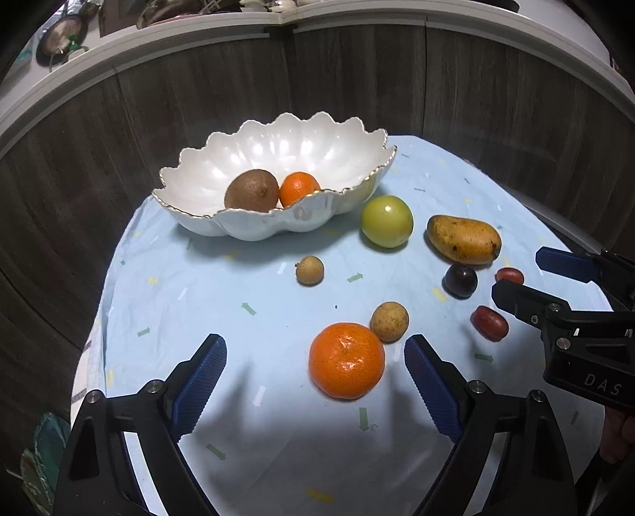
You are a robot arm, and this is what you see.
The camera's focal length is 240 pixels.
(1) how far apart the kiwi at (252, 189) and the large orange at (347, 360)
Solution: ~15.8 cm.
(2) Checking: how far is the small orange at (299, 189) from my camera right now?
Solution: ~21.7 cm.
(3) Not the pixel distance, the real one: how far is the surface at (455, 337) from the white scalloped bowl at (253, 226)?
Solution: ~17.3 cm.
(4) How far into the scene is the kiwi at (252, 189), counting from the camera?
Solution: ~19.9 cm.
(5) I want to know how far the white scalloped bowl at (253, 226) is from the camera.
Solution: ~18.1 cm.
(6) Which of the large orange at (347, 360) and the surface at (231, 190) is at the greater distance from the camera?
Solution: The surface at (231, 190).
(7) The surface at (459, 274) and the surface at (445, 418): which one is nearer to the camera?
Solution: The surface at (445, 418).
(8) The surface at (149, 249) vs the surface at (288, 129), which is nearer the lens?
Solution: The surface at (149, 249).
